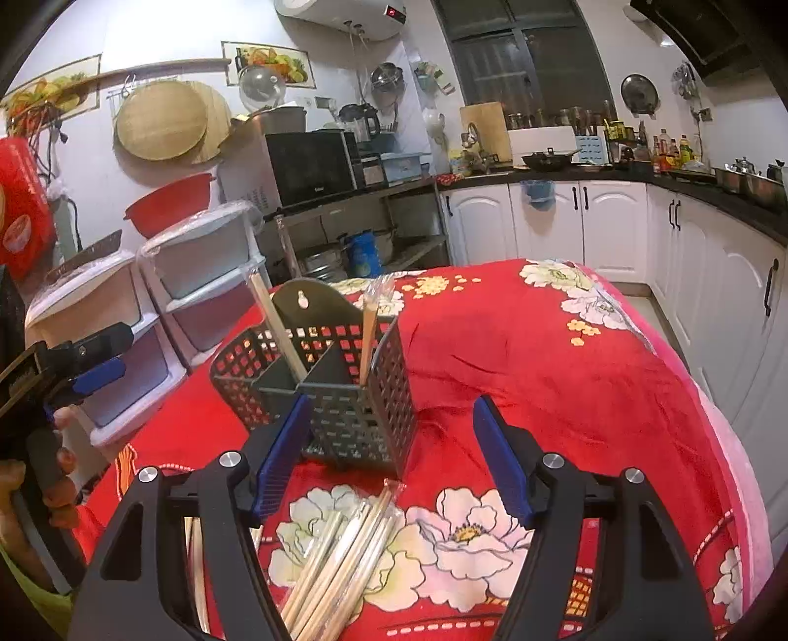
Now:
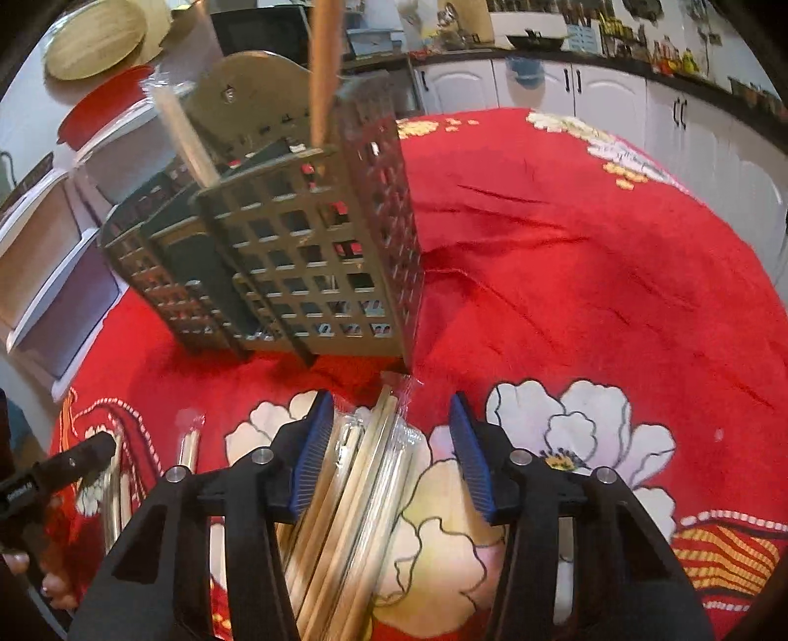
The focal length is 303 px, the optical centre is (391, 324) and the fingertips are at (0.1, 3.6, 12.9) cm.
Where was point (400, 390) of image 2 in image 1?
[393, 488]
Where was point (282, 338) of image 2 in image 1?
[330, 454]
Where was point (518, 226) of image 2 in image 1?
[478, 395]
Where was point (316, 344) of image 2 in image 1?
[349, 460]
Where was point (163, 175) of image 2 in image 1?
[251, 333]
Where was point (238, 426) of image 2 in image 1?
[298, 499]
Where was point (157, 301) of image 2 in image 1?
[245, 415]
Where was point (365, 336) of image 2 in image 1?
[377, 459]
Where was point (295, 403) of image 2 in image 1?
[335, 490]
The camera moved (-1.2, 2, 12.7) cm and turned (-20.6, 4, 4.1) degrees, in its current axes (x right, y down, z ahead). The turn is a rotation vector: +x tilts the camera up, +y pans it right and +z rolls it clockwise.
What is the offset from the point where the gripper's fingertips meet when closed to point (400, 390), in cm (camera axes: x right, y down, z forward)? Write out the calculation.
Match in image 1: (393, 488)
Lens distortion: too large to triangulate
Estimated depth: about 13.6 cm
Right of the camera = (x - centre x) * depth / focal length = (400 - 391) * 13.6 / 303 = 0.4 cm
Down from the camera = (y - centre y) * depth / focal length = (390 - 324) * 13.6 / 303 = 3.0 cm
Offset = (right, down, depth) - fingertips = (0.4, 3.0, 13.6) - (0.1, 3.6, 12.9) = (0.3, -0.6, 0.7) cm
Is that point where the fingertips would close? maybe
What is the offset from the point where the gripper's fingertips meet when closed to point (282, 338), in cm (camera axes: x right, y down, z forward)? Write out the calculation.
Match in image 1: (330, 454)
Lens distortion: small
Corrected for the turn = (330, 454) rotated by (20.6, -4, -4.1) degrees = (319, 343)
Shift in x = 319 - 282 = 37 px
Pixels from centre = 319 - 391 = -72 px
Depth = (focal length * move right - pixels from centre * move ahead) / shift = (303 * (-1.2) - (-72) * 12.7) / 37 = (-363.6 - (-914.4)) / 37 = 550.8 / 37 = 14.9 cm
Right of the camera: about -5.6 cm
Down from the camera: about 0.7 cm
Offset = (right, down, depth) - fingertips = (-5.6, 0.7, 14.9) - (0.1, 3.6, 12.9) = (-5.7, -2.9, 2.0) cm
Is that point where the fingertips would close? no
